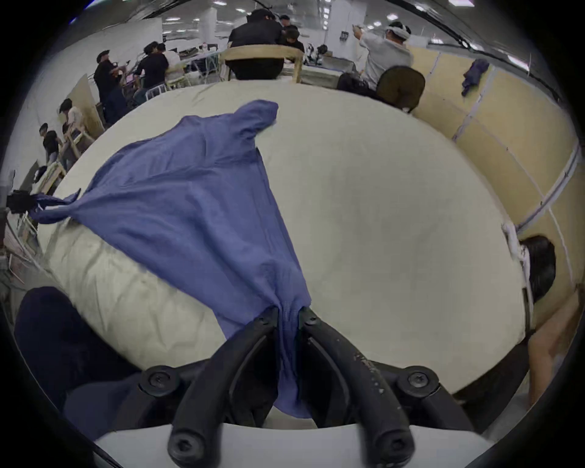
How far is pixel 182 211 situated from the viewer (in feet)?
0.586

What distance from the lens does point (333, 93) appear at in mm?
615

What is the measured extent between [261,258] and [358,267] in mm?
107

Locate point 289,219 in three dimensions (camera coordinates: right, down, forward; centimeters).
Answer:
(-0.4, -1.9, 20.9)

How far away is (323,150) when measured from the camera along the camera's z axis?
0.981 ft

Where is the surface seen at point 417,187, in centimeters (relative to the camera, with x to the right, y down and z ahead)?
(25.0, -9.3, 28.0)

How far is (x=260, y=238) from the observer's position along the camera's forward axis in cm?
17.8

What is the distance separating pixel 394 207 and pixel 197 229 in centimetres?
27.4

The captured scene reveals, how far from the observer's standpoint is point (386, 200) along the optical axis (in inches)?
9.65

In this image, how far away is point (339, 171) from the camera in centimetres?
27.0

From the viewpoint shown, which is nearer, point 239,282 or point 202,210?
point 239,282

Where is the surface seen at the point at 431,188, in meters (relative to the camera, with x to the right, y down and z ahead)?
(0.303, -0.100, 0.290)

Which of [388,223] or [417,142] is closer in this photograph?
[388,223]

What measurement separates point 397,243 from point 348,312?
0.386ft

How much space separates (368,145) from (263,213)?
0.308m

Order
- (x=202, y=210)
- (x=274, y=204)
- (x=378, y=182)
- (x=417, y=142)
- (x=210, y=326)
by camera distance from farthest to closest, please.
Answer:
1. (x=417, y=142)
2. (x=378, y=182)
3. (x=274, y=204)
4. (x=202, y=210)
5. (x=210, y=326)

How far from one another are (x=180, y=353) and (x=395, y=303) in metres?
0.234

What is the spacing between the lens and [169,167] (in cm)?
21.7

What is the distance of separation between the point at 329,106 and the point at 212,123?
39.0 cm

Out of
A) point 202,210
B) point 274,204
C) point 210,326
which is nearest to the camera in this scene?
point 210,326

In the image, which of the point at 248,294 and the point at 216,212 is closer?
the point at 248,294

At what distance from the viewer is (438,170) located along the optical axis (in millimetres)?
347

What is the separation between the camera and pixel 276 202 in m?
0.217
